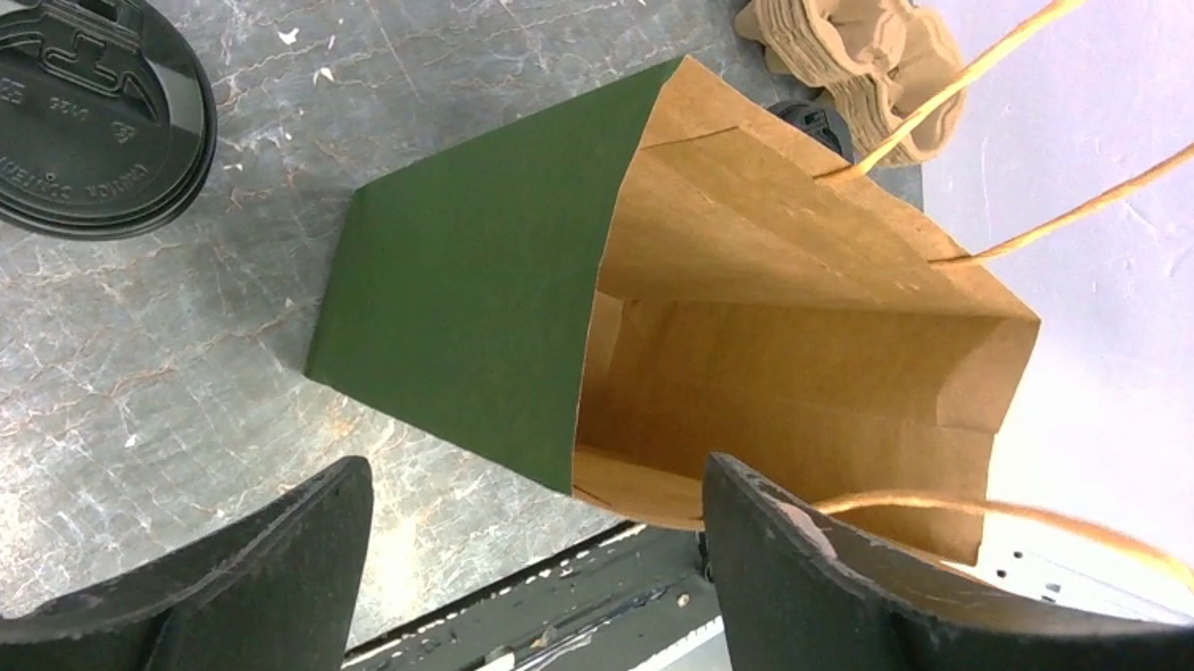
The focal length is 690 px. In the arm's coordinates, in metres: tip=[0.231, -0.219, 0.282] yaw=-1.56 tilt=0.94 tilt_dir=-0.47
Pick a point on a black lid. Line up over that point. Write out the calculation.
Black lid: at (53, 88)
Where the gripper would land: (275, 382)
Offset right in the picture: about -0.090 m
Offset up in the picture: about 0.109 m
Picture right, in the arm's axes = (cos(yaw), sin(yaw)) = (cos(-1.56), sin(-1.56)) = (0.011, -1.000)
Picture up, in the arm's axes = (-sin(yaw), cos(yaw)) = (1.000, 0.011)
Move = offset right * picture right + offset up * picture up = -0.090 * (0.011, -1.000) + 0.109 * (1.000, 0.011) = (0.108, 0.091) m
Goal = tip + move = (0.231, -0.219) + (0.108, 0.091) = (0.339, -0.128) m
Distance to move = sqrt(0.108^2 + 0.091^2) = 0.141 m
Lined up before the move (within 0.02 m)? 0.141 >= 0.02, so no
